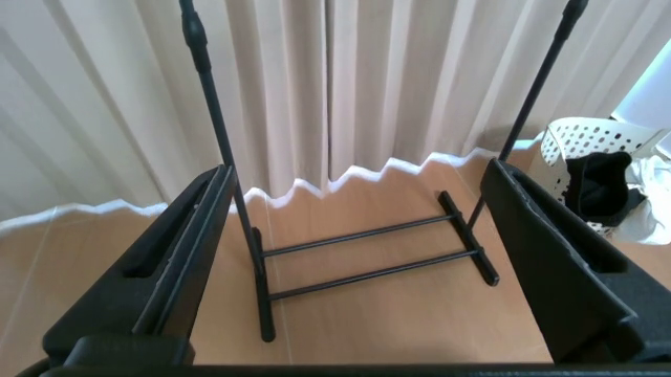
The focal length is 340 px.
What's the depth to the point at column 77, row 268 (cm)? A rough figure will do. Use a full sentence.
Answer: The point at column 77, row 268 sits 115 cm from the camera.
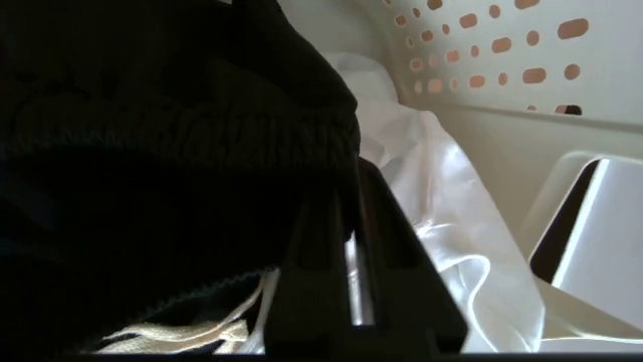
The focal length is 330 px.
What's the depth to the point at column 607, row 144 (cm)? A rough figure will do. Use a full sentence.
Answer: The point at column 607, row 144 sits 25 cm from the camera.
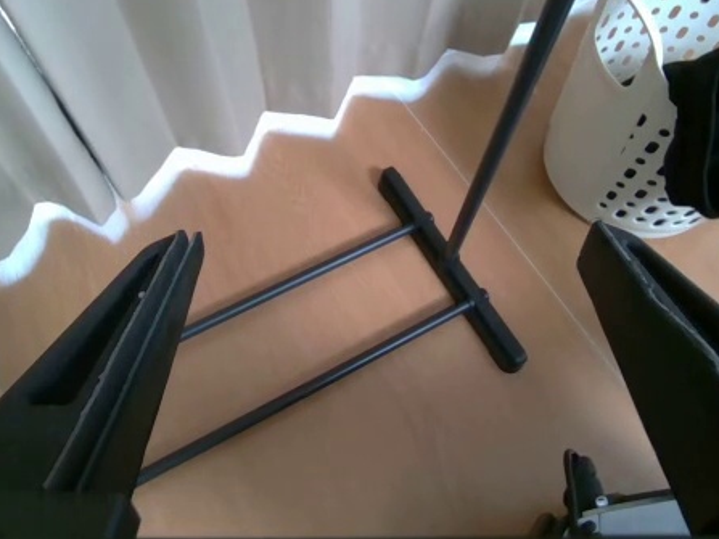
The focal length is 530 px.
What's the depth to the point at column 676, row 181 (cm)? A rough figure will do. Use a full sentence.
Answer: The point at column 676, row 181 sits 61 cm from the camera.
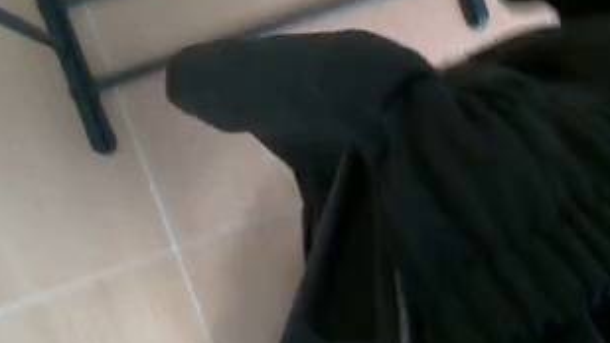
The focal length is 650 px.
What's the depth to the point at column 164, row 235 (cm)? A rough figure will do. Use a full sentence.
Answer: The point at column 164, row 235 sits 122 cm from the camera.
